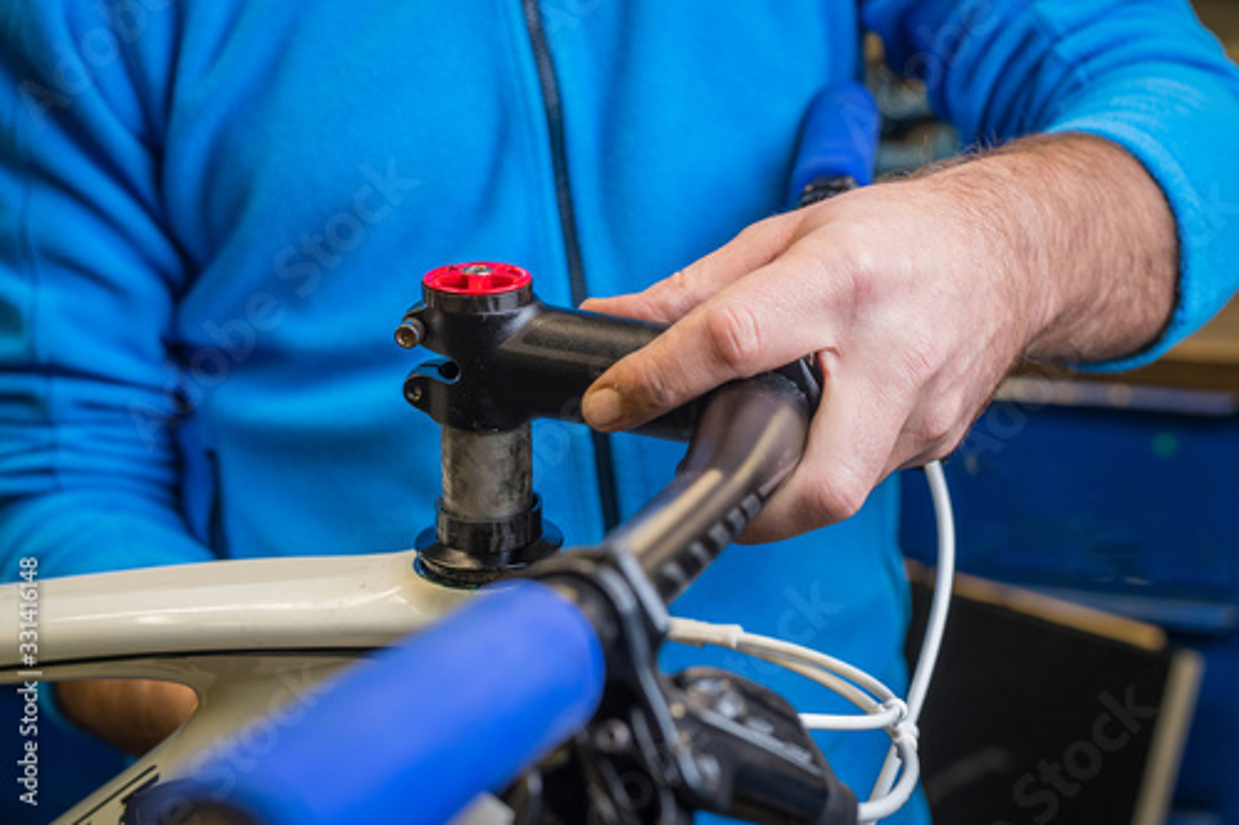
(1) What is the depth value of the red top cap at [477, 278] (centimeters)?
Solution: 57.8 cm
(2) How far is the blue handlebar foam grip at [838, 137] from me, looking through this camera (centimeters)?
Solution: 76.4 cm
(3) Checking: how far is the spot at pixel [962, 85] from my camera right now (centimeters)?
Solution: 85.8 cm
